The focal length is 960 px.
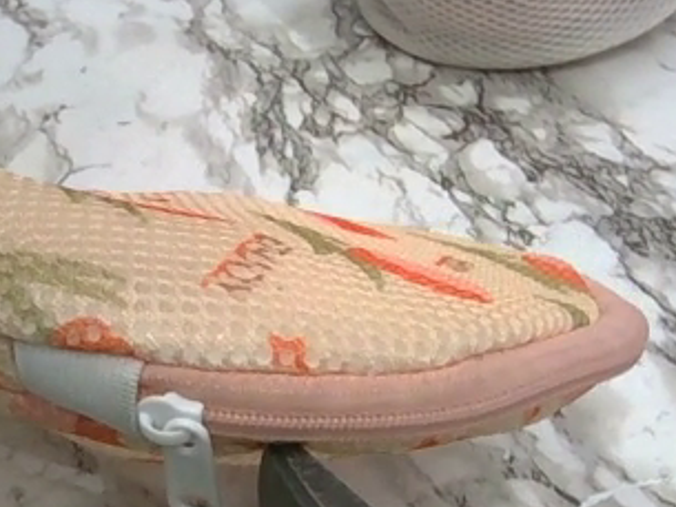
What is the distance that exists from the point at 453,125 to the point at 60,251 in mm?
310

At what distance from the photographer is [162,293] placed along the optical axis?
0.14 meters

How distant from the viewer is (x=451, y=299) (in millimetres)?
158

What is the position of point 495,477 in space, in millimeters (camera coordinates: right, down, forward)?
(46, 68, 301)

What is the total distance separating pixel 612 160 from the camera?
417mm

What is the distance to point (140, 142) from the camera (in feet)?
1.41

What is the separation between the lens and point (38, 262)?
0.465ft

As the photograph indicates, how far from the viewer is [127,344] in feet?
0.44

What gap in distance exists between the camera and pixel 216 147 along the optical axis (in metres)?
0.43

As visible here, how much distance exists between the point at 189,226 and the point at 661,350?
0.23 meters

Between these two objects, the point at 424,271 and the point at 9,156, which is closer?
the point at 424,271

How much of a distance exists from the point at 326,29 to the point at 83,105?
5.06 inches

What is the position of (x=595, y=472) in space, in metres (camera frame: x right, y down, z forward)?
(0.075, 0.066, 0.303)

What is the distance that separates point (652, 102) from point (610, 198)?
0.07m

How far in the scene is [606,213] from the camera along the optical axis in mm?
392

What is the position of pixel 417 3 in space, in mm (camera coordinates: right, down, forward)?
(32, -108, 443)

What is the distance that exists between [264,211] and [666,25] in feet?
1.23

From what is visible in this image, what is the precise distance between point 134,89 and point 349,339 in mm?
346

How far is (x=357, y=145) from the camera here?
0.43 meters
